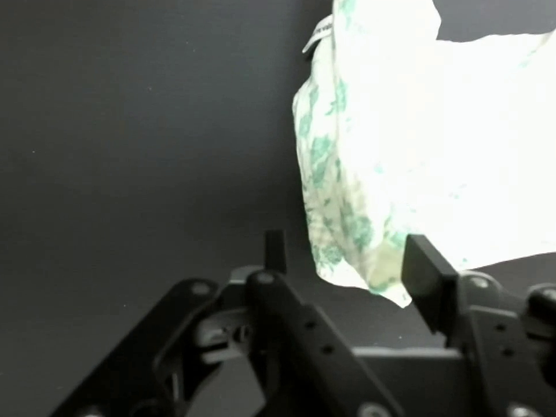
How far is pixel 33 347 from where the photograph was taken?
348 mm

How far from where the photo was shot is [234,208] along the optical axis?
0.961 feet

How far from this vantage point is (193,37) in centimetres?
25.9

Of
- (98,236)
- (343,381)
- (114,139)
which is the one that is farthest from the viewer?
(98,236)

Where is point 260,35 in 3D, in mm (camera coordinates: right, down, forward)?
(-10, -104, 255)

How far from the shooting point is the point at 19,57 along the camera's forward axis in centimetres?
27.1

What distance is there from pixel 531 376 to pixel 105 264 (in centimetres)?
29.5

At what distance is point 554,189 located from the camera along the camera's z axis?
0.584 feet

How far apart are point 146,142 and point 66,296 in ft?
0.472

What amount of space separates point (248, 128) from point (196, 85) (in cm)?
4.3

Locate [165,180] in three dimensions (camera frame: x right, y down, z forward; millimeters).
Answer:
(-78, -19, 290)

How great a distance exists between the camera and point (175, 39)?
0.853 feet

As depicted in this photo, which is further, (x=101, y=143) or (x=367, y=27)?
(x=101, y=143)

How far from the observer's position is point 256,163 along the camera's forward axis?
0.923ft

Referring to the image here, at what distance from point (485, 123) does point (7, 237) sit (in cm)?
32.5

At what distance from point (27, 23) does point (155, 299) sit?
20.4cm

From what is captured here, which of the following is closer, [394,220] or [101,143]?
[394,220]

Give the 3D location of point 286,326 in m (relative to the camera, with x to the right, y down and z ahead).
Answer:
(0.002, 0.026, 0.095)

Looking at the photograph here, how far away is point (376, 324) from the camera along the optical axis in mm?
313

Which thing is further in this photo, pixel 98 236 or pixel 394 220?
pixel 98 236

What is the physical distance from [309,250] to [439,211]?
136mm

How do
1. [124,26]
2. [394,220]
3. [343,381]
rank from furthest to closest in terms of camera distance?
[124,26] → [394,220] → [343,381]

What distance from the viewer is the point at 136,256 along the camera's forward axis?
312 millimetres
